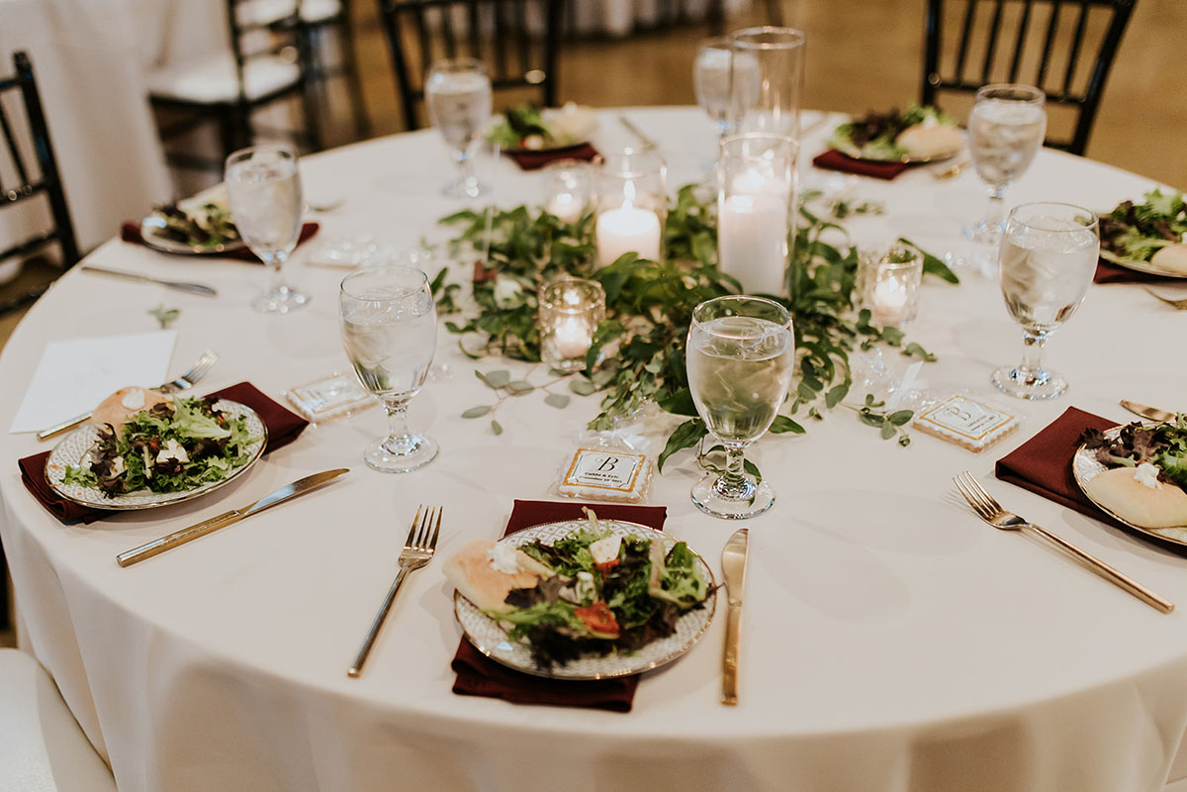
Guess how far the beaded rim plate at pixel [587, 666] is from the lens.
It's about 1.031 m away.

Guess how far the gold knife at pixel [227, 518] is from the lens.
It's about 1.218 m away.

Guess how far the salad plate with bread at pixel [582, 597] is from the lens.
It's about 1.067 m away.

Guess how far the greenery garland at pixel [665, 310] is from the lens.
It's about 1.448 m away.

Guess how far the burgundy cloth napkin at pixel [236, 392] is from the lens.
It's about 1.389 m away.

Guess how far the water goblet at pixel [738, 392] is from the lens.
It's about 1.149 m away.

